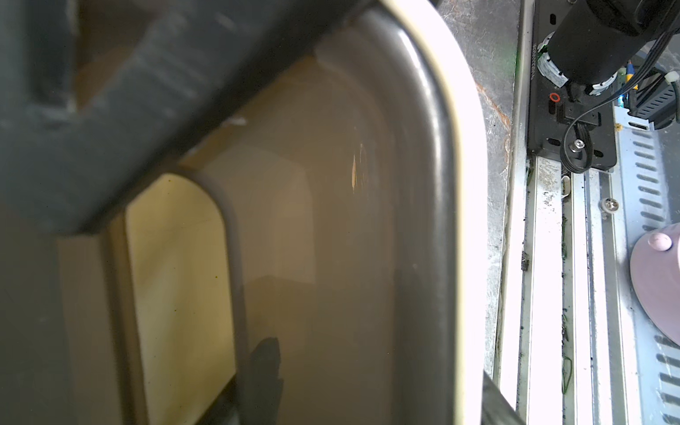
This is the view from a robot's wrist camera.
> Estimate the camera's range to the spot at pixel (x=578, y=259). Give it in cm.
22.0 centimetres
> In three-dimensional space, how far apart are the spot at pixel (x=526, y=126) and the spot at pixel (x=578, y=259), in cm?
11.4 centimetres
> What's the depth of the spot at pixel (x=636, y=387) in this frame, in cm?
19.2 centimetres
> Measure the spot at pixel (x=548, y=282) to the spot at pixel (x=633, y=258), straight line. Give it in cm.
6.6 centimetres
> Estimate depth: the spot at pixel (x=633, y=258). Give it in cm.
21.2 centimetres
